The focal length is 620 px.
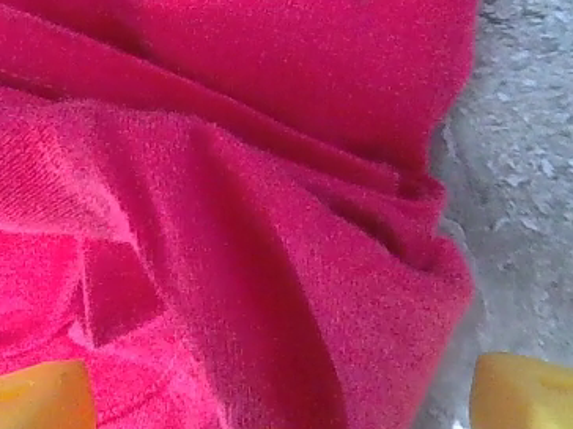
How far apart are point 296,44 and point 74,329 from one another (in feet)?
0.224

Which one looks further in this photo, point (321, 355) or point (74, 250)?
point (74, 250)

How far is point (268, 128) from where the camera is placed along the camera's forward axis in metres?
0.105

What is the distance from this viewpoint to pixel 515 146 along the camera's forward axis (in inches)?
4.26

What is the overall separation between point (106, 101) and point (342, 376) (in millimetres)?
64

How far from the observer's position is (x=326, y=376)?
91mm

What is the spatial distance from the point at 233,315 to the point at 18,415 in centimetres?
3.0

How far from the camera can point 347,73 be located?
10.3cm

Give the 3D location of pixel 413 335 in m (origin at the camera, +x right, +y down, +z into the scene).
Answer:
(0.019, 0.018, 0.094)

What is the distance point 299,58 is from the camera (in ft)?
0.340

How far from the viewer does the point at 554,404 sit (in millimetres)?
76

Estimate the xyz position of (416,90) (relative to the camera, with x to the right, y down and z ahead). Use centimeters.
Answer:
(2.2, -2.1, 10.3)

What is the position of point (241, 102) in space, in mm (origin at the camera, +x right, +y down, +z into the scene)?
(-8, -20, 108)

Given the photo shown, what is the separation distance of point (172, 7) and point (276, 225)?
0.151 ft

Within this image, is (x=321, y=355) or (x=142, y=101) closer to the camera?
(x=321, y=355)

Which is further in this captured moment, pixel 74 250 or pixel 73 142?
pixel 74 250

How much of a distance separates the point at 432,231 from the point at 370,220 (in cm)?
1.1

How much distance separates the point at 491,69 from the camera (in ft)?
0.351

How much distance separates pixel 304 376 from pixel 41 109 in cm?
5.8

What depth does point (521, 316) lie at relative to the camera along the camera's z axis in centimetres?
11.5

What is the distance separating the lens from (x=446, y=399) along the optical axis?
12.4 cm
